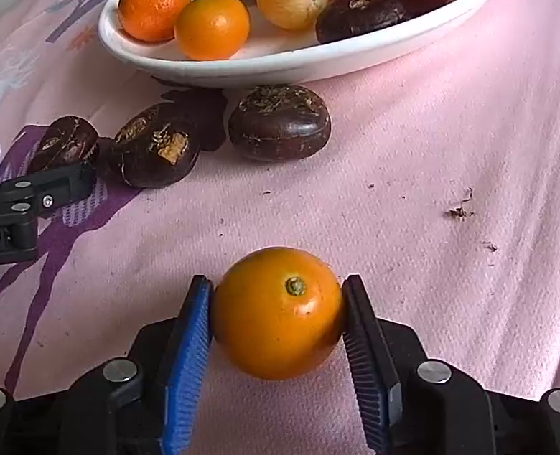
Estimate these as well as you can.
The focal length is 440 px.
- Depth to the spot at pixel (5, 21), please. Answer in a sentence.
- The spot at pixel (5, 21) appears at a camera distance of 0.418 m.
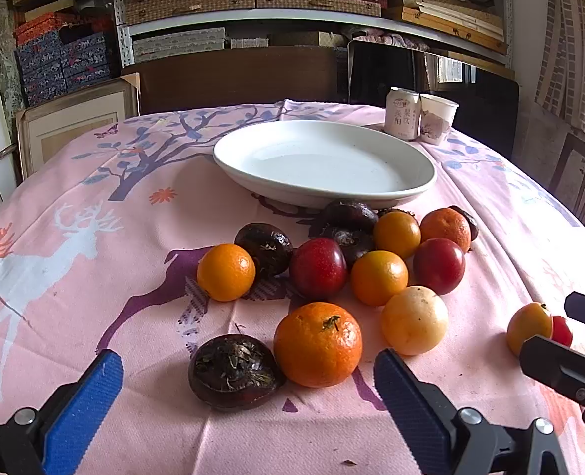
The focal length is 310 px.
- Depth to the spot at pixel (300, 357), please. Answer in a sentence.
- The spot at pixel (300, 357) appears at a camera distance of 0.136 m.
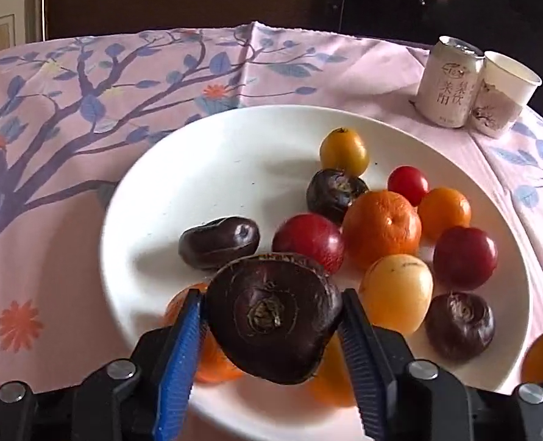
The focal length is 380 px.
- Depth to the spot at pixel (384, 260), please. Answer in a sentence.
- The spot at pixel (384, 260) appears at a camera distance of 0.176 m.
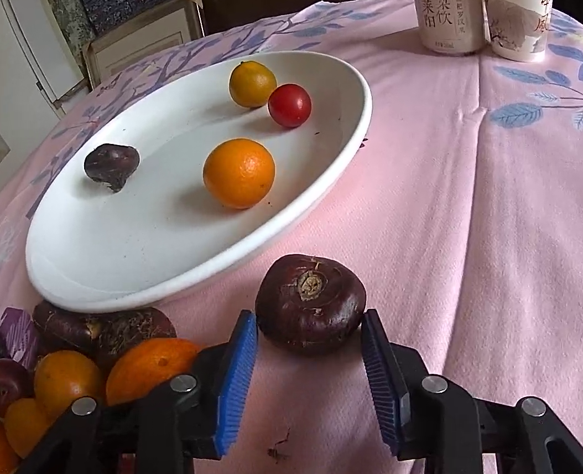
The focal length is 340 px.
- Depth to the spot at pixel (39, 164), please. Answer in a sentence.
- The spot at pixel (39, 164) appears at a camera distance of 0.402 m.
